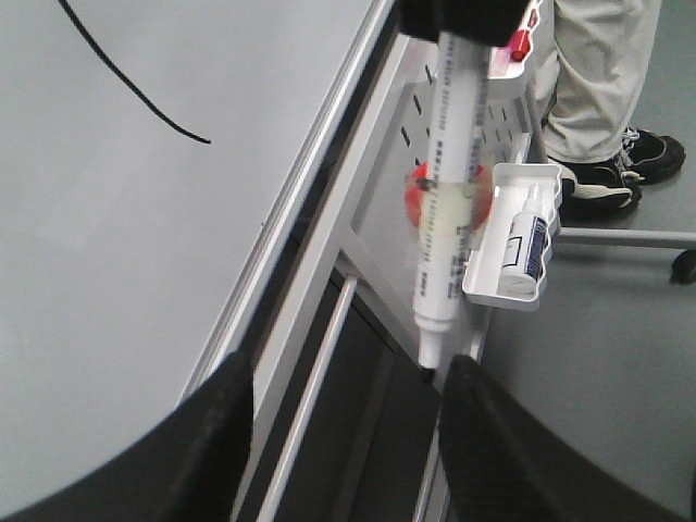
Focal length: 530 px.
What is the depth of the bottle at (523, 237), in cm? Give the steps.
True size ~ 4.0 cm
Opposite edges: (509, 235), (545, 242)
Size in pixels = sqrt((545 - 509)**2 + (242 - 235)**2) = 37 px
Distance = focal length * true size / size in pixels = 530 * 4.0 / 37 = 57.3 cm
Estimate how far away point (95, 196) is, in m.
0.218
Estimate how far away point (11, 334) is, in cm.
19.2
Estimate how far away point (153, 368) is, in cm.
24.6
